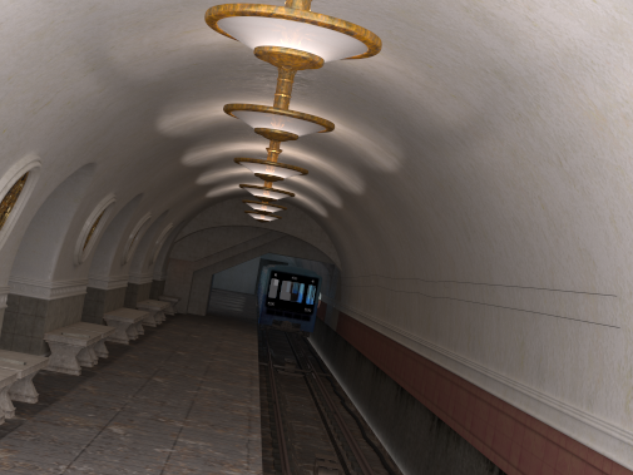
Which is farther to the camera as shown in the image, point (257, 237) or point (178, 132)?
point (257, 237)

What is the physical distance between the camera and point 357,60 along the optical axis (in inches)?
406

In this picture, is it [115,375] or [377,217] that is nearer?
[115,375]

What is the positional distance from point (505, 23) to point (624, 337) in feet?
8.52

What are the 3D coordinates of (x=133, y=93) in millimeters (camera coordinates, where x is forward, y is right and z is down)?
(11599, -1914, -1506)

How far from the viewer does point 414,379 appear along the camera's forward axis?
710 inches

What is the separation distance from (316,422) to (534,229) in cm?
1406

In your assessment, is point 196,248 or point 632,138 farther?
point 196,248

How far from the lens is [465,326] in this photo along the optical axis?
47.2ft

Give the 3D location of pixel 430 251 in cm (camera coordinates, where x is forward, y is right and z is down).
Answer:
(1632, 166, 20)

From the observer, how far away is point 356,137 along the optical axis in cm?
1479

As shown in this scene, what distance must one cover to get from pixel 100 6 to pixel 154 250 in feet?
67.6

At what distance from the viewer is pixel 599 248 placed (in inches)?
333

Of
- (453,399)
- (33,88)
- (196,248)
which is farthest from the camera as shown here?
(196,248)

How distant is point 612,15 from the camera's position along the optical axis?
588cm

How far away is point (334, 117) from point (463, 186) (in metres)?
2.63

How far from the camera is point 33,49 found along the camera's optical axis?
814cm

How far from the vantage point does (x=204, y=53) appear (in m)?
10.7

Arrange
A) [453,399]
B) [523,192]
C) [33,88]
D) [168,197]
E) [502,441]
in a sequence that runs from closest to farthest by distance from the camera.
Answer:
[33,88] → [523,192] → [502,441] → [453,399] → [168,197]

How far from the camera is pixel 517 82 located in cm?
798

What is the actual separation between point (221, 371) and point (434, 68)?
36.4 feet

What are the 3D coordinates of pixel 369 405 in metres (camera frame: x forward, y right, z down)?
(24.07, 1.14, 3.64)

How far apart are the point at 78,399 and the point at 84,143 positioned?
3073 millimetres
